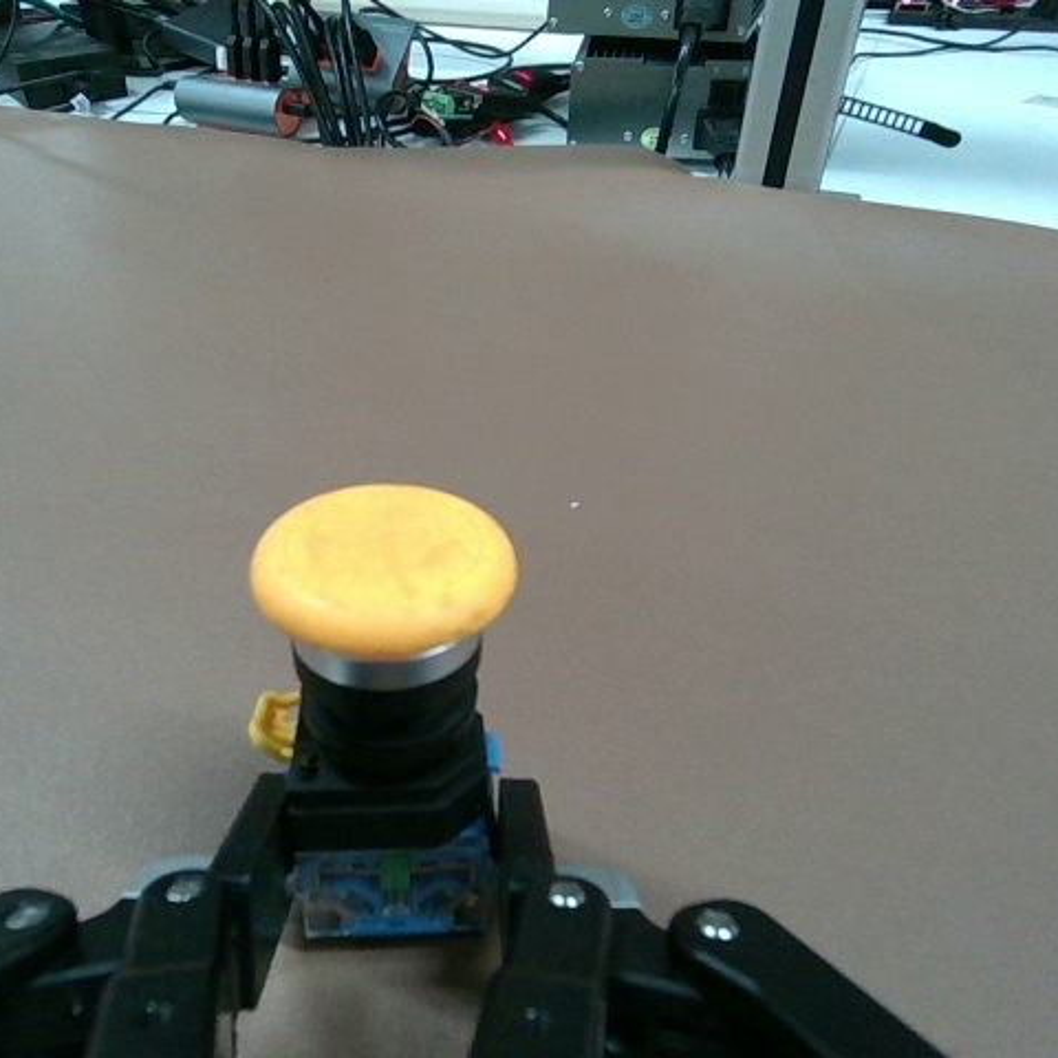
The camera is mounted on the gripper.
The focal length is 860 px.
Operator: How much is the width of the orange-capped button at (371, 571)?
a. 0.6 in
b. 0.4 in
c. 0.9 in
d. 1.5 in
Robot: d
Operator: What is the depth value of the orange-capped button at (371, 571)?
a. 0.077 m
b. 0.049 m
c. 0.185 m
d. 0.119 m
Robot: d
